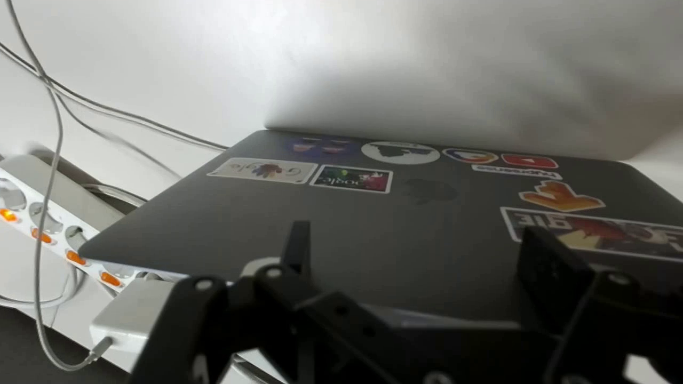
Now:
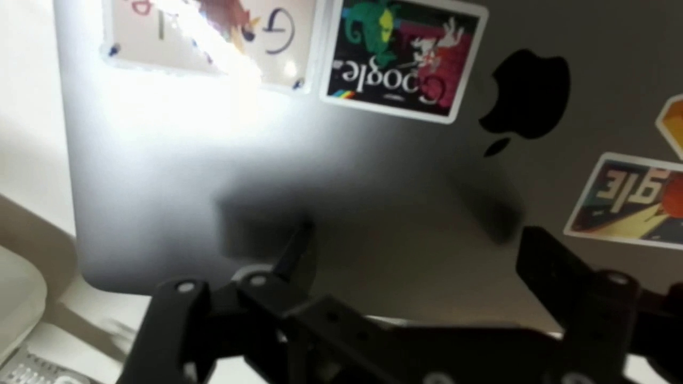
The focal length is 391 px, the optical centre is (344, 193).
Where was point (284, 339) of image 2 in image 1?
on the gripper
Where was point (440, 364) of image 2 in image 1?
on the gripper
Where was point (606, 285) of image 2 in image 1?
on the gripper
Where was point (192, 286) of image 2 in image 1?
on the gripper
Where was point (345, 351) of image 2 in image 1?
on the gripper
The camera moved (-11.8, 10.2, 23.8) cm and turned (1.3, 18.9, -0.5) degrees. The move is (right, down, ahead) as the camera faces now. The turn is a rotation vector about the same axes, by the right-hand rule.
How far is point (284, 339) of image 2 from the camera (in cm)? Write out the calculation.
Same point in image 1: it moves with the camera, so can't triangulate
Depth ≈ 11.4 cm
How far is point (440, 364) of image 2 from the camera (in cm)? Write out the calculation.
Same point in image 1: it moves with the camera, so can't triangulate
Depth ≈ 7.3 cm
